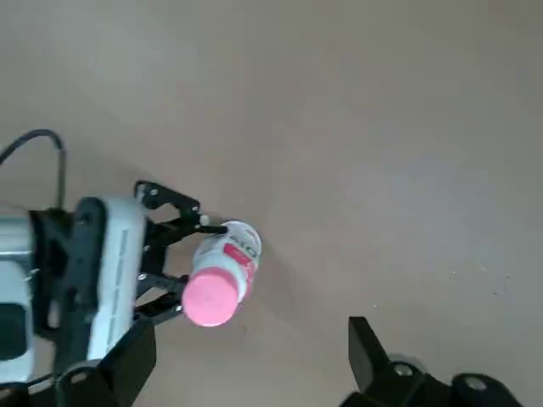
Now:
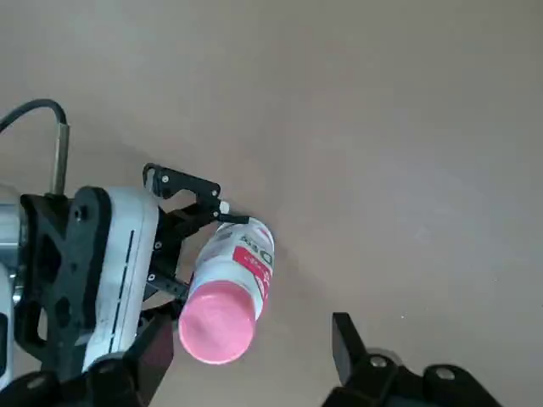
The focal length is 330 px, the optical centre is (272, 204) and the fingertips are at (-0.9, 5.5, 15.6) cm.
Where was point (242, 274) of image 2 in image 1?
[230, 263]
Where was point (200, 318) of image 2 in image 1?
[198, 292]
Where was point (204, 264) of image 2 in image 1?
[200, 256]
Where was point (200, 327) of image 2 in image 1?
[198, 298]
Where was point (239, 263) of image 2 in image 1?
[228, 255]
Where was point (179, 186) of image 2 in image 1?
[164, 199]
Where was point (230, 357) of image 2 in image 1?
[221, 320]
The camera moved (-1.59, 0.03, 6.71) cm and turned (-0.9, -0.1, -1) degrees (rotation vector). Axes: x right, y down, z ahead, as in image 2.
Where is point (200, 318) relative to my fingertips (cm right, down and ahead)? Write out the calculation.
Match in image 1: (198, 292)
Lens distortion: small
With the camera's turn undone = (198, 292) rotated by (0.9, 0.1, 1) degrees = (197, 285)
Disparity in y = 285 − 318 = -33 px
Pixels from centre = 285 − 204 = 81 px
Depth = (focal length × move down − pixels from centre × move ahead) ÷ disparity = (330 × 0.03 − 81 × 6.71) ÷ (-33) = (9.9 − 543.51) ÷ (-33) = -533.61 ÷ (-33) = 16.2 cm
Right of the camera = (x − centre x) × depth ÷ focal length = (200 − 272) × 16.2 ÷ 330 = -3.5 cm
Down from the camera = (y − centre y) × depth ÷ focal length = (318 − 204) × 16.2 ÷ 330 = 5.6 cm
From the fingertips = (right, down, depth) − fingertips = (-3.5, 5.6, 16.2) − (-0.9, 5.5, 15.6) = (-2.6, 0.1, 0.6) cm
Between the fingers? maybe
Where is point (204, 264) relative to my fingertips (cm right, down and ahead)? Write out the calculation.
Match in image 1: (200, 256)
Lens distortion: small
With the camera's turn undone = (200, 256) rotated by (0.9, 0.1, 1) degrees = (200, 249)
Disparity in y = 249 − 264 = -15 px
Pixels from centre = 249 − 204 = 45 px
Depth = (focal length × move down − pixels from centre × move ahead) ÷ disparity = (330 × 0.03 − 45 × 6.71) ÷ (-15) = (9.9 − 301.95) ÷ (-15) = -292.05 ÷ (-15) = 19.5 cm
Right of the camera = (x − centre x) × depth ÷ focal length = (204 − 272) × 19.5 ÷ 330 = -4.0 cm
Down from the camera = (y − centre y) × depth ÷ focal length = (264 − 204) × 19.5 ÷ 330 = 3.5 cm
From the fingertips = (right, down, depth) − fingertips = (-4.0, 3.5, 19.5) − (-0.9, 5.5, 15.6) = (-3.1, -2.0, 3.9) cm
Between the fingers? no
